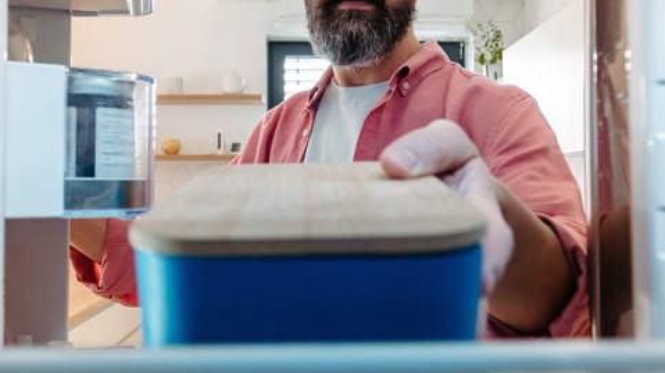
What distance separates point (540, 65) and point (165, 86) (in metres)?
1.85

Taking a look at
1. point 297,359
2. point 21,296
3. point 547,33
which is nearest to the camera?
point 297,359

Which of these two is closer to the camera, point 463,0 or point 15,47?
point 15,47

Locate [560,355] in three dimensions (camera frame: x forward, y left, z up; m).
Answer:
(0.23, -0.06, -0.05)

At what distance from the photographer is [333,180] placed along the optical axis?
0.40 m

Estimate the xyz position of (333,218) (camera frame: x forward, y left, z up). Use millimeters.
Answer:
(308, 0, -12)

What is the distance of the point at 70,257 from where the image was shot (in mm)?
960

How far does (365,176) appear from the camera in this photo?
0.42m

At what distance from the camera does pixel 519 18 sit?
4538 mm

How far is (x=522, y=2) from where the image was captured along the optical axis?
179 inches

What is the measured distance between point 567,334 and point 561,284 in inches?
2.7

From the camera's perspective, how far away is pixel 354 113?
132 centimetres

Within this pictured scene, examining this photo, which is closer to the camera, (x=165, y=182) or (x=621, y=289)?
(x=621, y=289)

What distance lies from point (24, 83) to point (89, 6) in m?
0.39

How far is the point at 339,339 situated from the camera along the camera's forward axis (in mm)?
304

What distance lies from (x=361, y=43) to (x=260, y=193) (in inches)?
36.5

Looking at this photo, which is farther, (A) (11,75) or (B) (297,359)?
(A) (11,75)

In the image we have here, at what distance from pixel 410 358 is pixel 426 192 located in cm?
14

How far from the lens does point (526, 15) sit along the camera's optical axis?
4484 mm

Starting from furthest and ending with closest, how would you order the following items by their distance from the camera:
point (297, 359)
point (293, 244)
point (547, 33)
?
point (547, 33)
point (293, 244)
point (297, 359)

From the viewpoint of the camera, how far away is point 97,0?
0.91 metres

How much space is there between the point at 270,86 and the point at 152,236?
4248 millimetres

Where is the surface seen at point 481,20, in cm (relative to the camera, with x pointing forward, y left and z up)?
(451, -80, 90)
